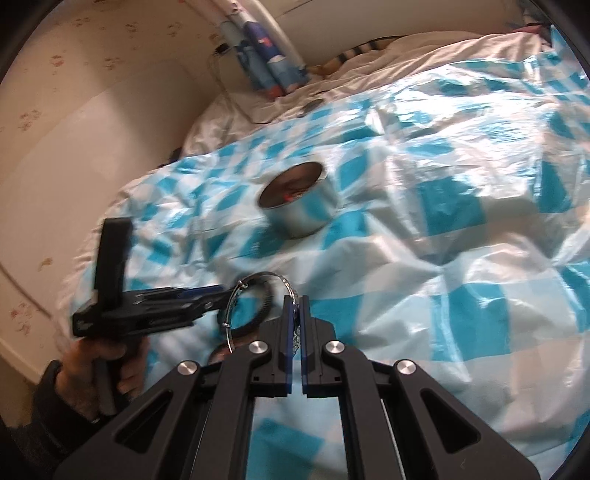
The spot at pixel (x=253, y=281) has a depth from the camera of 9.5 in.
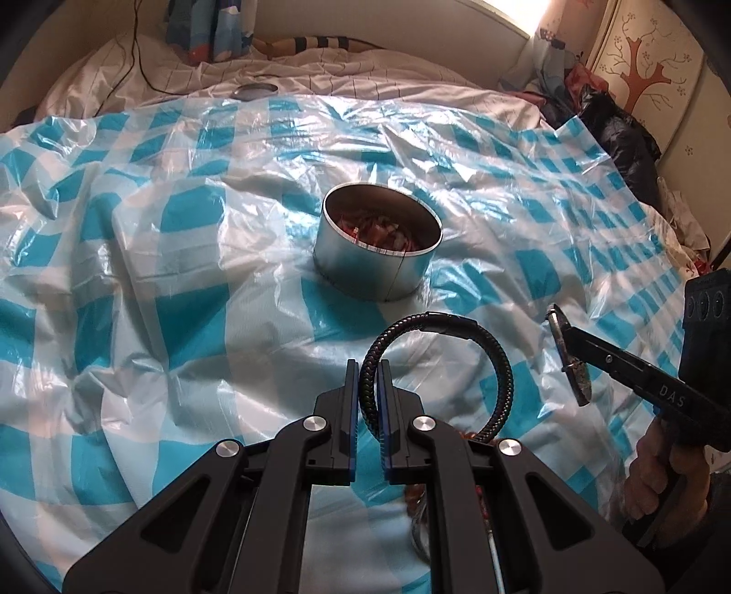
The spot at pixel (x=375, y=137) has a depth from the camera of 14.8 in.
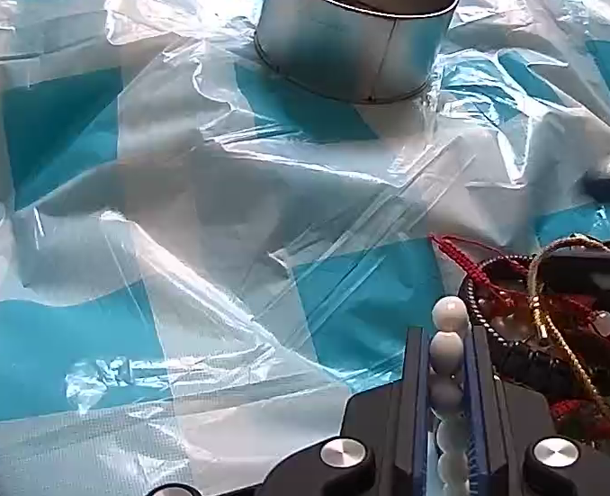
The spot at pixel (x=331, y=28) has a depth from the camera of 9.1 in.
